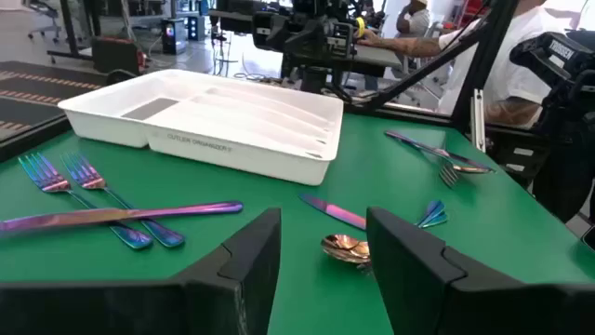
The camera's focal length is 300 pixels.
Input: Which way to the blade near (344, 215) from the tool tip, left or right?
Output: right
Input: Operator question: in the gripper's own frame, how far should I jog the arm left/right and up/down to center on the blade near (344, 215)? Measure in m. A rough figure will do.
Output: The gripper should go 0.04 meters to the right and 0.12 meters down.
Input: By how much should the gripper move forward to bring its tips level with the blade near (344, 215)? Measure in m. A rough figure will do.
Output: It's 0.24 meters.
